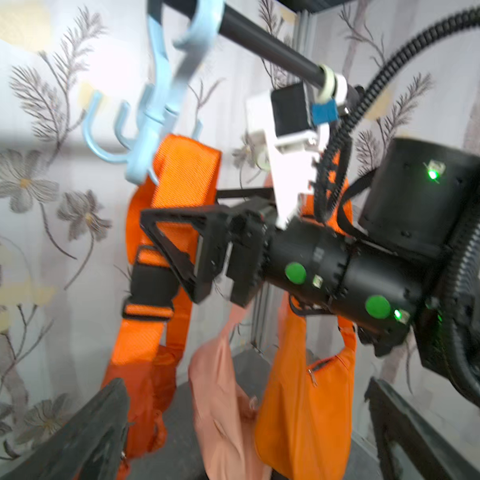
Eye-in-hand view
the fabric at column 195, row 194 left or right of hand	Left.
fingers to the fabric at column 195, row 194 forward along the approach axis	12.9 centimeters.
the fabric at column 195, row 194 vertical offset from gripper line, tool frame	Up: 2.5 centimeters.
